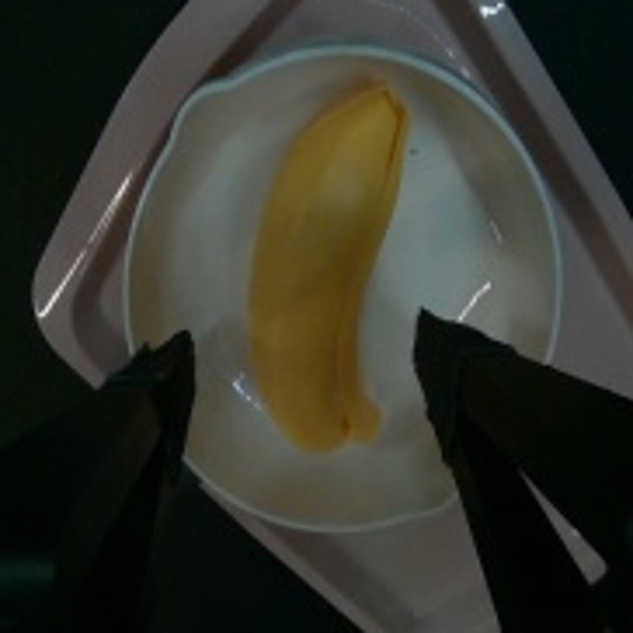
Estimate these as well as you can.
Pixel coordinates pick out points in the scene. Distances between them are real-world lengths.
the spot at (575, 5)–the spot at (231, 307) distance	12 cm.
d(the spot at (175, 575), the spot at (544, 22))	20 cm.
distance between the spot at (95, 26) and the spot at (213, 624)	18 cm.
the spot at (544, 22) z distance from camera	15 cm.
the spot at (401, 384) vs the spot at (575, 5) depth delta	3 cm.
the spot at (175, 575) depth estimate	22 cm.
